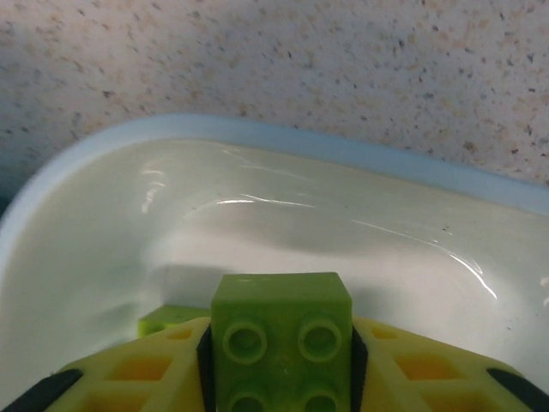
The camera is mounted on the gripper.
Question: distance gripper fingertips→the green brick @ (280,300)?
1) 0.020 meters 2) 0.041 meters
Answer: 1)

